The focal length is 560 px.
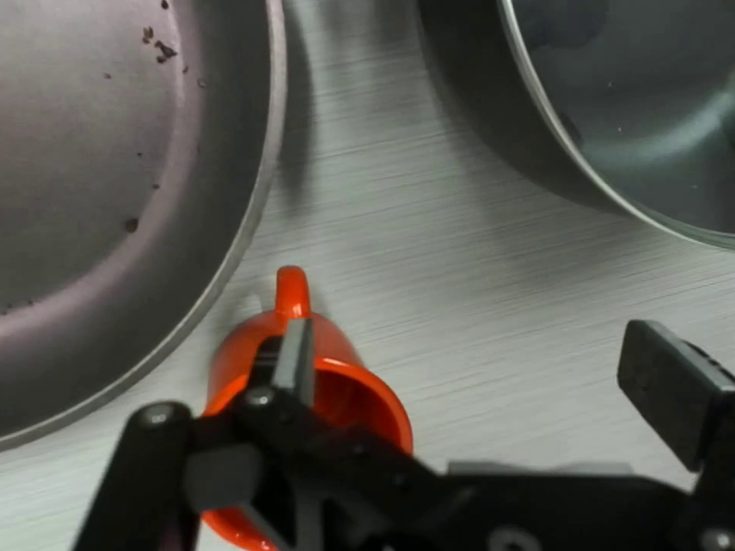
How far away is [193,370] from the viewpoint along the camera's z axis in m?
0.289

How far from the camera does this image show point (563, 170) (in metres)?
0.197

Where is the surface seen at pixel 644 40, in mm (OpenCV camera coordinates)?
(142, -121, 290)

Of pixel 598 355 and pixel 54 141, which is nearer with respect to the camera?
pixel 54 141

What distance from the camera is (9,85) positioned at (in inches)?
9.31

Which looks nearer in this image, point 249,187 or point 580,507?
point 580,507

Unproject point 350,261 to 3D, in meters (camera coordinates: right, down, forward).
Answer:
(-0.009, -0.007, 0.291)

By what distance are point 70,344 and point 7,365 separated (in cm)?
2.9

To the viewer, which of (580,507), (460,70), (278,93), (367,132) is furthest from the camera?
(367,132)

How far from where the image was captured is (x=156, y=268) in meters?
0.254

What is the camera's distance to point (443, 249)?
300 millimetres

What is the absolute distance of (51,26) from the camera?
23.5 centimetres

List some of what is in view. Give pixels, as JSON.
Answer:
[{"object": "cup", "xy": [336, 340]}]

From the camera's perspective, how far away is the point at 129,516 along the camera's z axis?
81 mm

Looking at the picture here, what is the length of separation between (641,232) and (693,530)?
27.7 centimetres

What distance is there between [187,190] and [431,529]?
0.215m

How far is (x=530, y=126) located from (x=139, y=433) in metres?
0.152

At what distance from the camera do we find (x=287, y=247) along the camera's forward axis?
0.283 metres
